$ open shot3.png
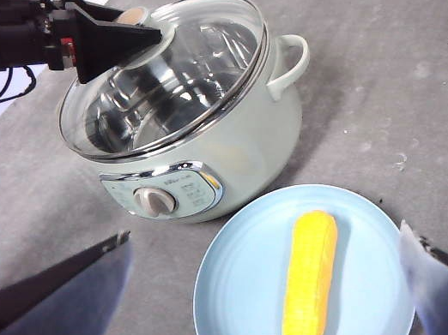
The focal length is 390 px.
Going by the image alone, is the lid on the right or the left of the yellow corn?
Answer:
Left
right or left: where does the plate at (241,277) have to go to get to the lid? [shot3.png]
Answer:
Left
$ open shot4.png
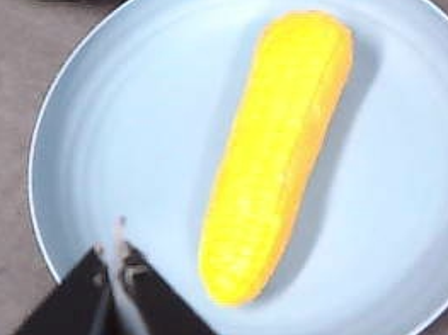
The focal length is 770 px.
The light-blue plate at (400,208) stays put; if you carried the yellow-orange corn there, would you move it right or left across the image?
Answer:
Right
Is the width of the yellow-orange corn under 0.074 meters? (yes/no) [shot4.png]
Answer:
Yes
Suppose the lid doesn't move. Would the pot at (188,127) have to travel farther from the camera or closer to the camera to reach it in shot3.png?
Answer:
Farther
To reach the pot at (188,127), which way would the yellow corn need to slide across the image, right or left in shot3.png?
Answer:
Left
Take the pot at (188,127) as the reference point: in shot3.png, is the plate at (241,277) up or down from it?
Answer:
Down
